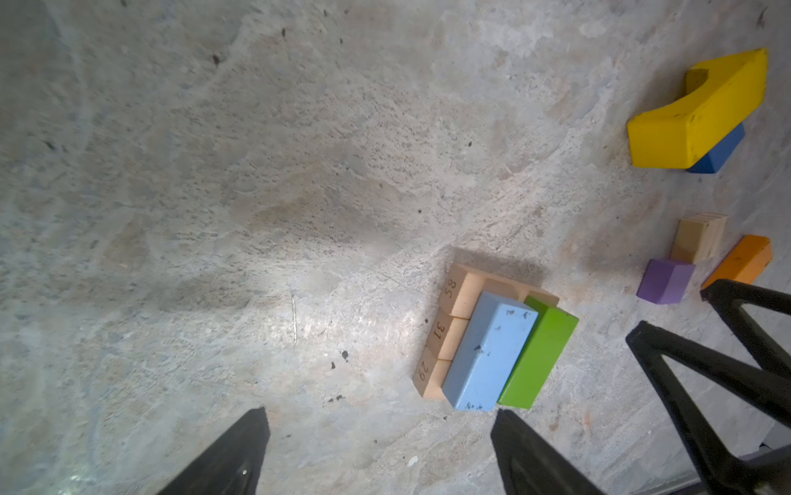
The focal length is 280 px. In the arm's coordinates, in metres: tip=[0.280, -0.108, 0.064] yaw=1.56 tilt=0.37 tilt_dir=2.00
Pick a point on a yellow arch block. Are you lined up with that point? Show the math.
Yellow arch block: pixel (674, 133)
Spot straight below the gripper: (342, 333)
Error right in the picture ≈ 0.178 m
Error up in the picture ≈ 0.094 m
Picture right, in the arm's axes = (cos(yaw), sin(yaw)) = (cos(1.56), sin(1.56)) = (0.011, 1.000)
Picture up, in the arm's axes = (-sin(yaw), cos(yaw)) = (-1.000, 0.011)
Move = error right × picture right + error up × picture up = 0.178 × (0.011, 1.000) + 0.094 × (-1.000, 0.011) = (-0.092, 0.179) m
New position = tip + move = (0.280, -0.108) + (-0.092, 0.179) = (0.188, 0.071) m
Distance to move = √((-0.092)² + 0.179²) = 0.201 m
Lined up (within 0.02 m)? 0.201 ≥ 0.02, so no
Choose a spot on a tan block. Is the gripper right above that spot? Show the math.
Tan block: pixel (432, 368)
Spot straight below the gripper: (342, 333)
Error right in the picture ≈ 0.049 m
Error up in the picture ≈ -0.024 m
Picture right, in the arm's axes = (cos(yaw), sin(yaw)) = (cos(1.56), sin(1.56)) = (0.011, 1.000)
Picture up, in the arm's axes = (-sin(yaw), cos(yaw)) = (-1.000, 0.011)
Move = error right × picture right + error up × picture up = 0.049 × (0.011, 1.000) + (-0.024) × (-1.000, 0.011) = (0.025, 0.049) m
New position = tip + move = (0.280, -0.108) + (0.025, 0.049) = (0.305, -0.059) m
Distance to move = √(0.025² + 0.049²) = 0.055 m
Lined up (within 0.02 m)? 0.055 ≥ 0.02, so no
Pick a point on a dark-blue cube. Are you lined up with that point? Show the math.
Dark-blue cube: pixel (710, 167)
Spot straight below the gripper: (342, 333)
Error right in the picture ≈ 0.243 m
Error up in the picture ≈ 0.078 m
Picture right, in the arm's axes = (cos(yaw), sin(yaw)) = (cos(1.56), sin(1.56)) = (0.011, 1.000)
Picture up, in the arm's axes = (-sin(yaw), cos(yaw)) = (-1.000, 0.011)
Move = error right × picture right + error up × picture up = 0.243 × (0.011, 1.000) + 0.078 × (-1.000, 0.011) = (-0.075, 0.244) m
New position = tip + move = (0.280, -0.108) + (-0.075, 0.244) = (0.205, 0.136) m
Distance to move = √((-0.075)² + 0.244²) = 0.255 m
Lined up (within 0.02 m)? 0.255 ≥ 0.02, so no
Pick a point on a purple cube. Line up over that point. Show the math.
Purple cube: pixel (668, 274)
Spot straight below the gripper: (342, 333)
Error right in the picture ≈ 0.239 m
Error up in the picture ≈ 0.009 m
Picture right, in the arm's axes = (cos(yaw), sin(yaw)) = (cos(1.56), sin(1.56)) = (0.011, 1.000)
Picture up, in the arm's axes = (-sin(yaw), cos(yaw)) = (-1.000, 0.011)
Move = error right × picture right + error up × picture up = 0.239 × (0.011, 1.000) + 0.009 × (-1.000, 0.011) = (-0.006, 0.239) m
New position = tip + move = (0.280, -0.108) + (-0.006, 0.239) = (0.274, 0.131) m
Distance to move = √((-0.006)² + 0.239²) = 0.239 m
Lined up to begin with (within 0.02 m)? 0.239 ≥ 0.02, so no
